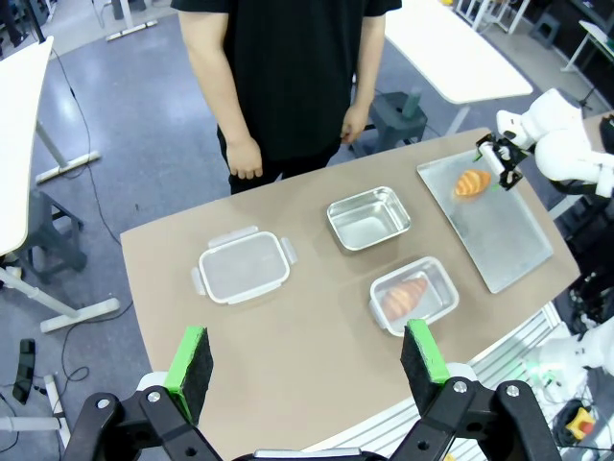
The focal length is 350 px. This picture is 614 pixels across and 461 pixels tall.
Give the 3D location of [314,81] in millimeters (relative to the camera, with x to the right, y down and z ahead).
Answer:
(17, -334, 705)

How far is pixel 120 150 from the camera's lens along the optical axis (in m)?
1.95

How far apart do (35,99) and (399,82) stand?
94.76 inches

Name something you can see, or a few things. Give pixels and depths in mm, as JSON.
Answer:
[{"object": "bread", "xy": [471, 183], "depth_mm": 894}, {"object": "open steel container", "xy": [369, 218], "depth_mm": 859}]

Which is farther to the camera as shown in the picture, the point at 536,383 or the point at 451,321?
the point at 536,383

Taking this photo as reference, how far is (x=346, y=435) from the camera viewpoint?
746 millimetres

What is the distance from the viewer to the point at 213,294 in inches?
28.80

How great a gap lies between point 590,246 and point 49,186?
365.7 cm

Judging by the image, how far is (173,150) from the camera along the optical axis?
1983mm

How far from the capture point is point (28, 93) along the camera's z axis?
1.02 m

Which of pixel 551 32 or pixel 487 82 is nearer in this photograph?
pixel 487 82

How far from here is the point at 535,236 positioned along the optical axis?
89.3 cm

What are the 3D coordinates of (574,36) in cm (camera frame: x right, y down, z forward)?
(365.8, -272.6, 314.2)

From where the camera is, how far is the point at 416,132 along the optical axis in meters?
1.74

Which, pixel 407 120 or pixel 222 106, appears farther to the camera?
pixel 407 120

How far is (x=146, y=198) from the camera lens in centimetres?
182.8

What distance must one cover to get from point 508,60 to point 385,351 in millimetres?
3766

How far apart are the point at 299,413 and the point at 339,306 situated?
9.67 inches
